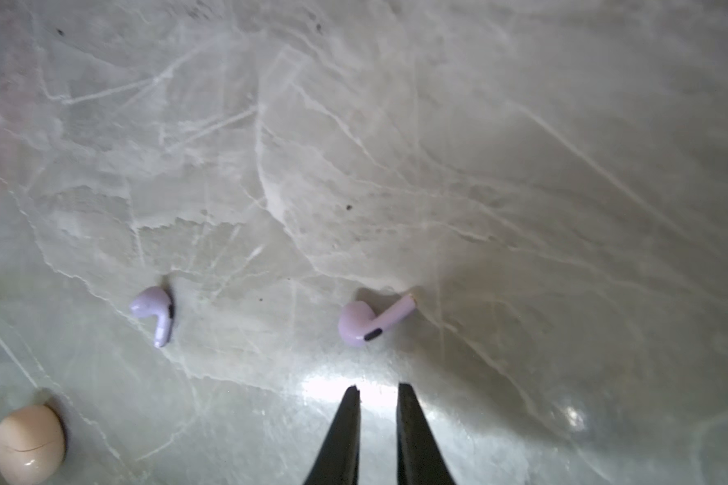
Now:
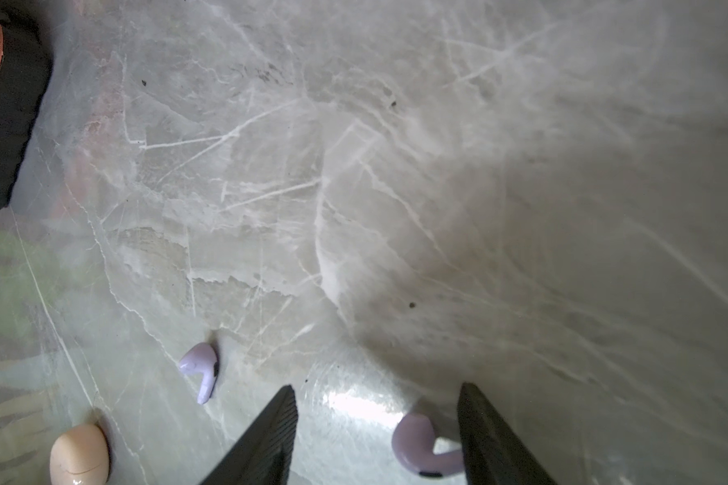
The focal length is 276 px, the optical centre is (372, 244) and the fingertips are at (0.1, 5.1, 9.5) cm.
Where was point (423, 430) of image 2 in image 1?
[364, 312]
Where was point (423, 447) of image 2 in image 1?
[365, 320]
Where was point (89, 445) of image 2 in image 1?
[37, 422]
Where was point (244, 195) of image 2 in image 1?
[183, 135]
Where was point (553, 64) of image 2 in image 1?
out of view
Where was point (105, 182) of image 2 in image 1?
[26, 146]
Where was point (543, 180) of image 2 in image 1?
[445, 79]
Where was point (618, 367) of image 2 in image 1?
[509, 222]
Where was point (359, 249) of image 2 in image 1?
[299, 166]
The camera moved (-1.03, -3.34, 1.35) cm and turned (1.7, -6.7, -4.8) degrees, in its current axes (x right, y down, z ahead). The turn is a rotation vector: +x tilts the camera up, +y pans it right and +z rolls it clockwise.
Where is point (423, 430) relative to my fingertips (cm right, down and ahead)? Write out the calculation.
Same point in image 1: (364, 312)
Lens distortion: small
With the camera's turn undone = (364, 312) rotated by (-1.7, 6.7, 4.8) degrees = (390, 321)
Shift in y = 321 - 430 = -109 px
Pixels from centre = 321 - 244 = 77 px
Depth = (focal length × move down - pixels from centre × move ahead) / shift = (276 × (-3.34) - 77 × 1.35) / (-109) = (-921.84 - 103.95) / (-109) = -1025.79 / (-109) = 9.4 cm
Right of the camera ≈ 1.7 cm
Down from the camera ≈ 5.9 cm
Offset = (right, down, depth) - fingertips = (1.7, 5.9, 9.4) - (0.1, 5.1, 9.5) = (1.6, 0.8, -0.1) cm
Would closing now pinch that exact spot? yes
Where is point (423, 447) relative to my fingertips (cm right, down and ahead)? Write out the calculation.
Same point in image 1: (365, 320)
Lens distortion: small
With the camera's turn undone = (365, 320) rotated by (-1.7, 6.7, 4.8) degrees = (391, 330)
Shift in y = 330 - 447 = -117 px
Pixels from centre = 330 - 244 = 86 px
Depth = (focal length × move down - pixels from centre × move ahead) / shift = (276 × (-3.34) - 86 × 1.35) / (-117) = (-921.84 - 116.1) / (-117) = -1037.94 / (-117) = 8.9 cm
Right of the camera ≈ 1.6 cm
Down from the camera ≈ 6.1 cm
Offset = (right, down, depth) - fingertips = (1.6, 6.1, 8.9) - (0.1, 5.1, 9.5) = (1.5, 1.0, -0.6) cm
Would closing now pinch that exact spot? yes
